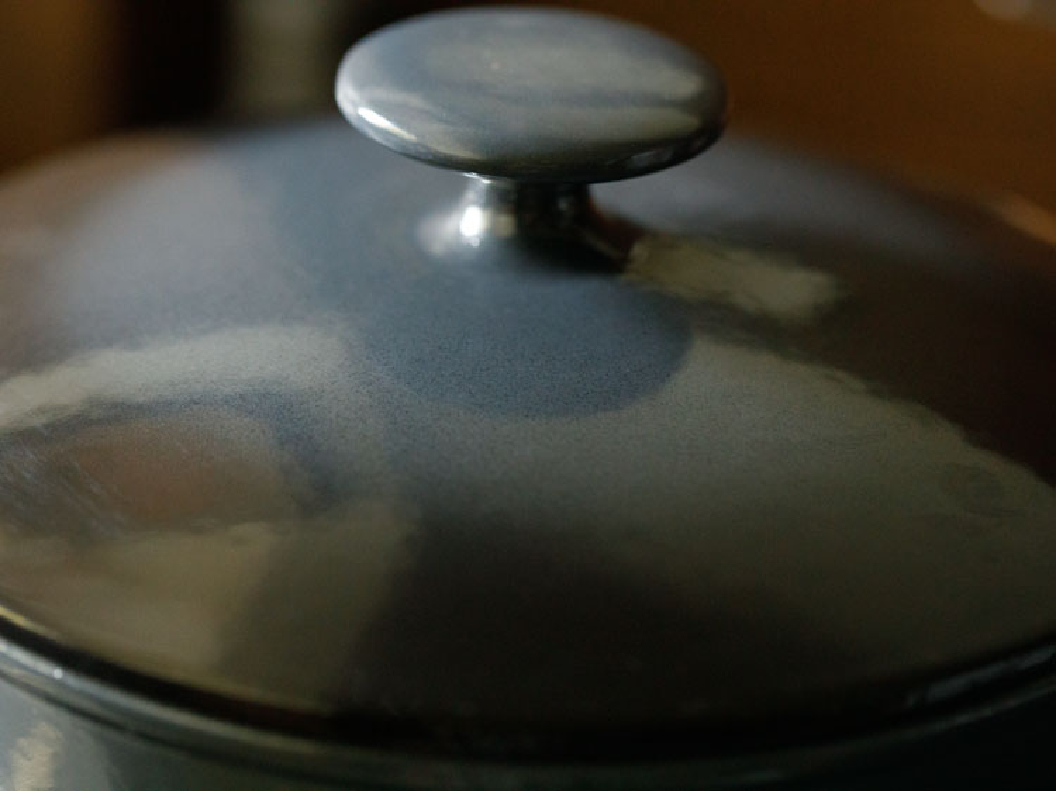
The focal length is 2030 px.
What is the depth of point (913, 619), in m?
0.215
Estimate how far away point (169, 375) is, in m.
0.240
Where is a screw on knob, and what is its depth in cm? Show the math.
Location: (531, 96)
Edge pixels: (337, 82), (723, 107)
Apparent span = sqrt((723 - 337)**2 + (107 - 82)**2) = 387 px
Actual span ~ 4.8 cm
Distance from the camera = focal length * actual span / apparent span = 2030 * 4.8 / 387 = 25.2 cm
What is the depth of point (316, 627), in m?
0.211
